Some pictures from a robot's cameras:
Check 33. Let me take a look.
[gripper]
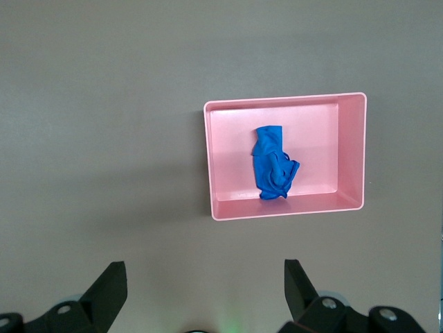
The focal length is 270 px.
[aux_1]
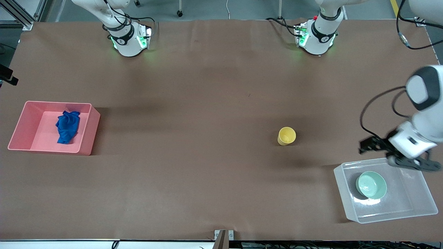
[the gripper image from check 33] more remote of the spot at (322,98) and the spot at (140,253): spot at (140,253)
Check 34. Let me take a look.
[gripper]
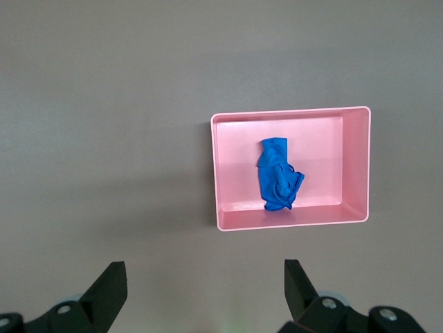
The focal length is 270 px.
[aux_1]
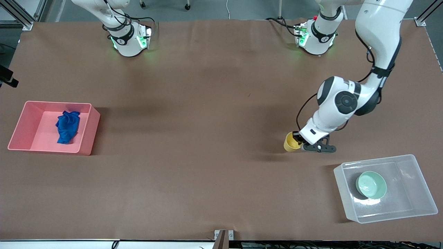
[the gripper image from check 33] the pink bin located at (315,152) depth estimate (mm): 627
